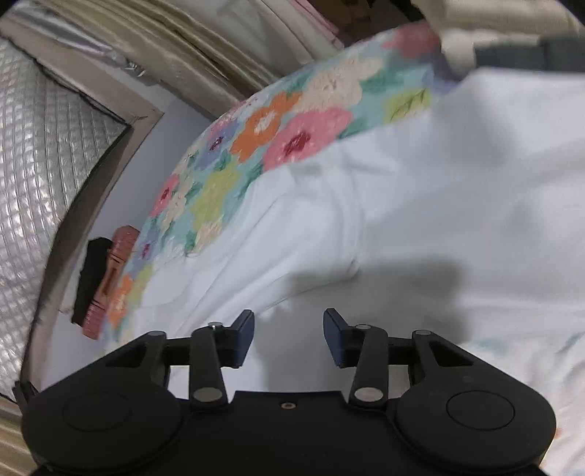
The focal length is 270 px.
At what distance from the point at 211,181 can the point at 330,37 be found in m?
0.54

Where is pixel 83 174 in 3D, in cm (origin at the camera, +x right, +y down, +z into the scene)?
(-79.5, -30.4, 81.5)

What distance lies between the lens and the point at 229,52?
961mm

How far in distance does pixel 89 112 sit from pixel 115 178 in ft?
1.17

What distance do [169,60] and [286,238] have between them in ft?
3.52

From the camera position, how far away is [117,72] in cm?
90.7

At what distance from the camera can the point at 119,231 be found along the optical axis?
84.1 cm

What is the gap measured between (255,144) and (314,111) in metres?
0.14

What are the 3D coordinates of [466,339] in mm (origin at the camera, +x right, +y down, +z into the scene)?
(103, 50, 121)

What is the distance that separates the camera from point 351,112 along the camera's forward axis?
0.943 ft

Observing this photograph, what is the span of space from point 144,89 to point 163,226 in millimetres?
936

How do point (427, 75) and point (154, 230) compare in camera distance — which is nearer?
point (427, 75)

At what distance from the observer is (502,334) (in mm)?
106

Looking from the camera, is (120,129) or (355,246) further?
(120,129)

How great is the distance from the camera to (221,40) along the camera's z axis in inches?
36.25

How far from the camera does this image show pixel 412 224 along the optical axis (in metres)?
0.18

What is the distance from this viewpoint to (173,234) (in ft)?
1.74

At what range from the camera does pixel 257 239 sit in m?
0.27

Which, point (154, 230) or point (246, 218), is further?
point (154, 230)

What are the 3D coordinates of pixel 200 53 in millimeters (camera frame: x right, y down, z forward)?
(-369, -869, 905)

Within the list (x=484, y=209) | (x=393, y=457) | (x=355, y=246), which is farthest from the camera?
(x=355, y=246)

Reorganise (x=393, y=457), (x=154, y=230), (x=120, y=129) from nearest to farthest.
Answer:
1. (x=393, y=457)
2. (x=154, y=230)
3. (x=120, y=129)

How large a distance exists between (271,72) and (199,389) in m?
1.38
